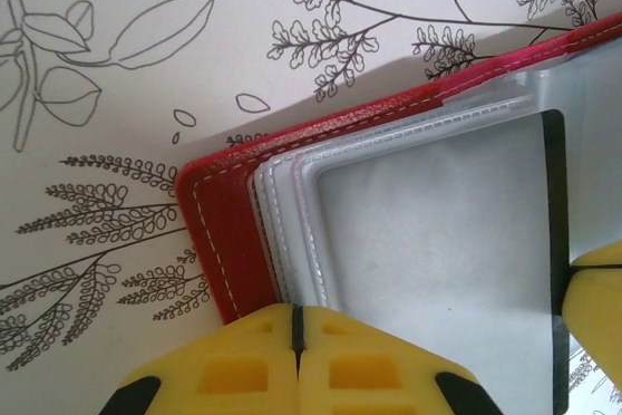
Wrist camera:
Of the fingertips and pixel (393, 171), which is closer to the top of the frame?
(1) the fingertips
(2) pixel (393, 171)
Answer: 2
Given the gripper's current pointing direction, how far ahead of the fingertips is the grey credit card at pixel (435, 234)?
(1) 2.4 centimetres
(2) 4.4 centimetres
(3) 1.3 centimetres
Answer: 3
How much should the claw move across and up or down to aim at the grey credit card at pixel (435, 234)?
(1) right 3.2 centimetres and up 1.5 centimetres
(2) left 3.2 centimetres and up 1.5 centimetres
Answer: 1
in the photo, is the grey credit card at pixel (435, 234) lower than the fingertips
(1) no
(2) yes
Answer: 1
